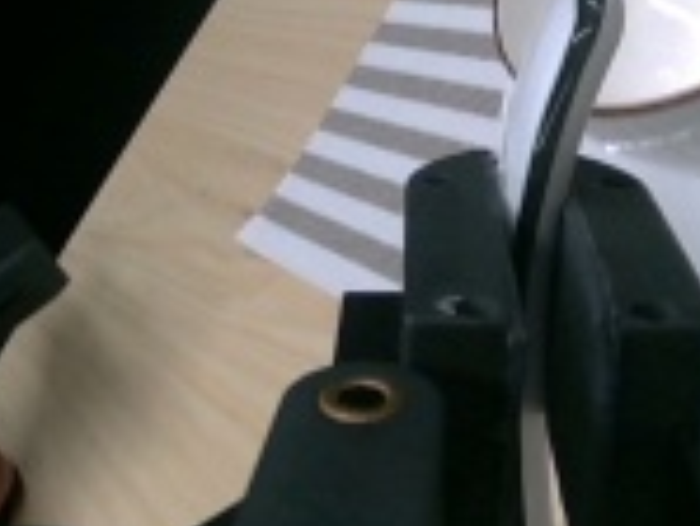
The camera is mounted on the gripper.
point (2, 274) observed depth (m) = 0.416
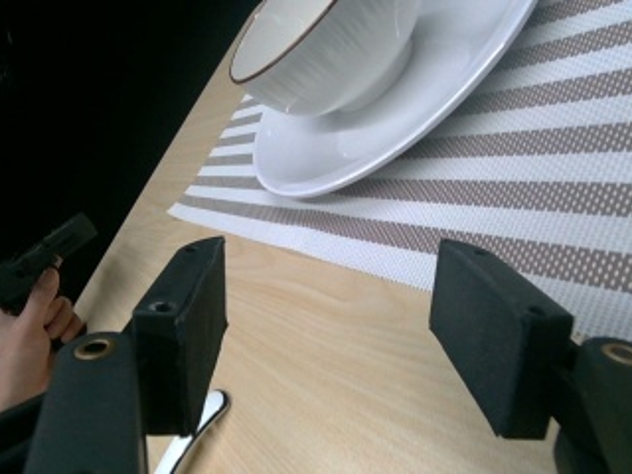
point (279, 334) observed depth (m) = 0.213
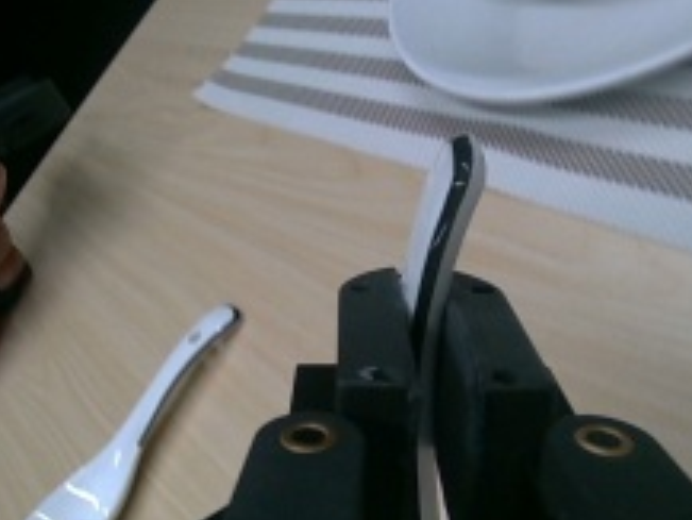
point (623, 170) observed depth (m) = 0.219
